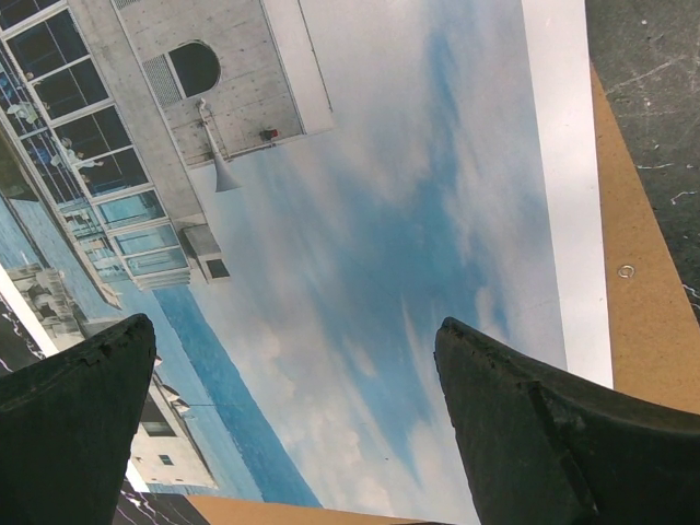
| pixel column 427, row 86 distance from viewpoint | 15 centimetres |
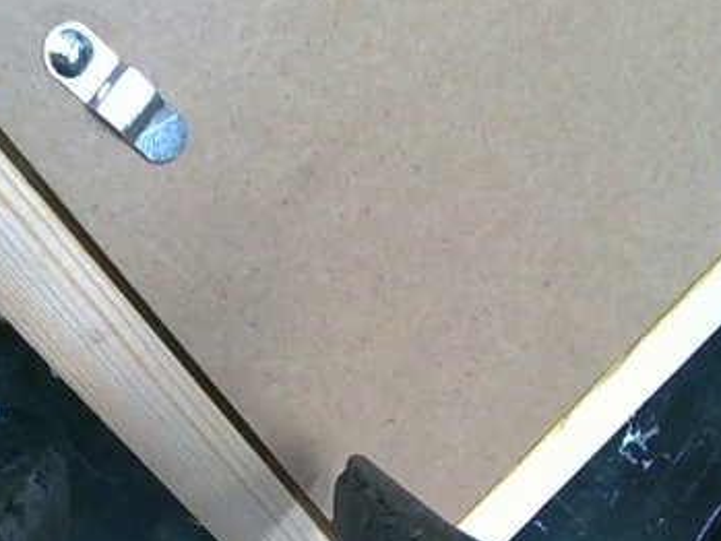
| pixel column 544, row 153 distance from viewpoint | 17 centimetres |
